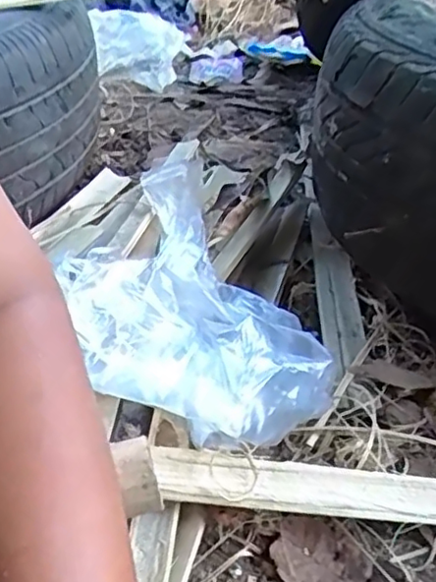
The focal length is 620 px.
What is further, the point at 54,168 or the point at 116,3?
the point at 116,3

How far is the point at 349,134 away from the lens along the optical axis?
48.3 cm

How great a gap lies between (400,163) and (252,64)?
793mm

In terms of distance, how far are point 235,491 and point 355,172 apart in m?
0.261

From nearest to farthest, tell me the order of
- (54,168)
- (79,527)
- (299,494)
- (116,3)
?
1. (79,527)
2. (299,494)
3. (54,168)
4. (116,3)

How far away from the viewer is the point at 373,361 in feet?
1.439

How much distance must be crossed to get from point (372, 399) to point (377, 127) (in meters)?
0.192

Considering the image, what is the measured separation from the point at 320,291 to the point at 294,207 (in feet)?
0.552

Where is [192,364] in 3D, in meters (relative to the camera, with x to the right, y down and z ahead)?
(-0.014, 0.041, 0.348)

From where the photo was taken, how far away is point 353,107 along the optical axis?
0.469 meters

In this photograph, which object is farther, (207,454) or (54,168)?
(54,168)

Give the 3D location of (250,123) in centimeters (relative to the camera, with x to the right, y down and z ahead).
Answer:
(4.5, -23.0, 86.9)

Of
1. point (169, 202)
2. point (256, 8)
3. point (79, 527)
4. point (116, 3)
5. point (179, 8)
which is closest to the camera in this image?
point (79, 527)

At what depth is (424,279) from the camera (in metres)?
0.451

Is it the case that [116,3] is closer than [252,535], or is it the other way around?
[252,535]

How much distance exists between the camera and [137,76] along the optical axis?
1.024 metres

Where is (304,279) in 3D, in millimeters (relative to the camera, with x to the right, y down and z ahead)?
(76, -9, 549)

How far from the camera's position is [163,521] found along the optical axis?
0.339m

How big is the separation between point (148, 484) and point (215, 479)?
2.18 inches

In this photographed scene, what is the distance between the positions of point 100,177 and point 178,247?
293 millimetres

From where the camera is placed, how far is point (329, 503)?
0.340 meters

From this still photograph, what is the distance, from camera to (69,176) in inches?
24.99

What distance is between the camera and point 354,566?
34.0cm
